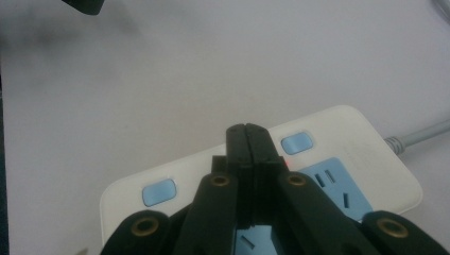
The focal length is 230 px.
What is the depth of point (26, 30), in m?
0.248
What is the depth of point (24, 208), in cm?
15.1
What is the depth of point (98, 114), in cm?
19.0
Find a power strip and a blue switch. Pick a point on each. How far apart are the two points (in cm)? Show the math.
Power strip: at (330, 145), depth ≈ 13.7 cm
Blue switch: at (297, 142), depth ≈ 13.8 cm
Difference across the image ≈ 1.9 cm
Depth difference = 13.8 − 13.7 = 0.1 cm
Straight-line distance = √(difference across the image² + depth difference²) = √(1.9² + 0.1²) = 1.9 cm
